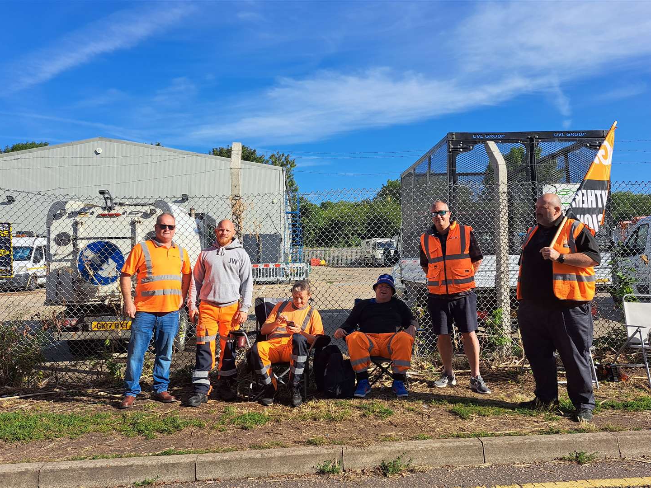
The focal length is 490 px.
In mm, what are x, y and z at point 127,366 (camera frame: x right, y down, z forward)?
(-1827, 1131, 4550)

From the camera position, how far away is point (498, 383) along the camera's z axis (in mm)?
5056

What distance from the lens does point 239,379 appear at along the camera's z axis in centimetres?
516

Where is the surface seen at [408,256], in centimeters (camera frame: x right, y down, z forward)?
(130, 20, 766)

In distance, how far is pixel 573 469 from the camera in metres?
3.34

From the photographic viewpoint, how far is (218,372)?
5255 mm

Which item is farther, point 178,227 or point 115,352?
point 178,227

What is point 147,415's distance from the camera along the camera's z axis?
166 inches

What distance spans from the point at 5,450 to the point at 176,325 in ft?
5.30

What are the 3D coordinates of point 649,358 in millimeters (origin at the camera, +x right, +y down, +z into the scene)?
(3676, 1295, 5553)

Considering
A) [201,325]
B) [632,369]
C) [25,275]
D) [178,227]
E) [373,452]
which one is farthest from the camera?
[25,275]

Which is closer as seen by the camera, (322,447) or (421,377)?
(322,447)

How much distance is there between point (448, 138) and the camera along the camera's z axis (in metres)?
6.69

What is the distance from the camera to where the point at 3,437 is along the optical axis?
3.75m

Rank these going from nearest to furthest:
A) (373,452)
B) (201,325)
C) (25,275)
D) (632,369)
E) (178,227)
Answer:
1. (373,452)
2. (201,325)
3. (632,369)
4. (178,227)
5. (25,275)

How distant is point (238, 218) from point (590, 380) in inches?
144

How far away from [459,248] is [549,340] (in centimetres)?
114

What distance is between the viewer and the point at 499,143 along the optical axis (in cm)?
681

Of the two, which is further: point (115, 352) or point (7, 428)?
point (115, 352)

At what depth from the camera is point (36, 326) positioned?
5730 mm

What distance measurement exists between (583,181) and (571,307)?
180cm

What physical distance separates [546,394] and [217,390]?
3.06 metres

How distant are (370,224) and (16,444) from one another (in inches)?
159
